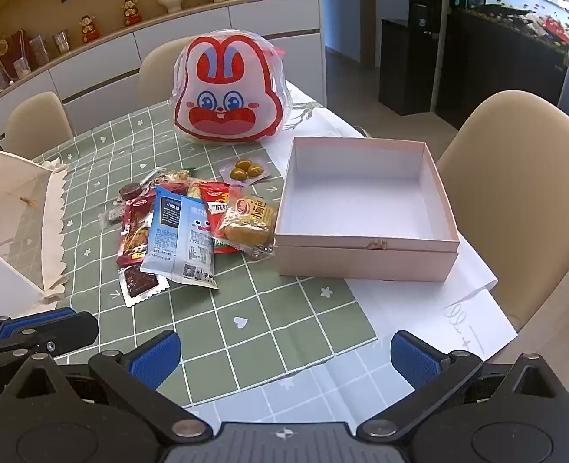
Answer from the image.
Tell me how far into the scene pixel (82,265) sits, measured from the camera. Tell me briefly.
Looking through the camera, pixel (82,265) is about 0.411 metres away.
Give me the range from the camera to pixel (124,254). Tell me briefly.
Relative to the camera, pixel (124,254) sits at a depth of 0.413 metres.
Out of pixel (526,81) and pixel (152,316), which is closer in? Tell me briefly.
Comparing pixel (526,81) with pixel (152,316), the nearer to the camera is pixel (152,316).
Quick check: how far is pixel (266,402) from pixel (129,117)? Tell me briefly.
The Euclidean distance from pixel (266,402) to pixel (129,117) measures 0.697 metres.
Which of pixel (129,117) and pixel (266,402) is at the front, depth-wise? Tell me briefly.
Comparing pixel (129,117) and pixel (266,402), the smaller distance from the camera belongs to pixel (266,402).
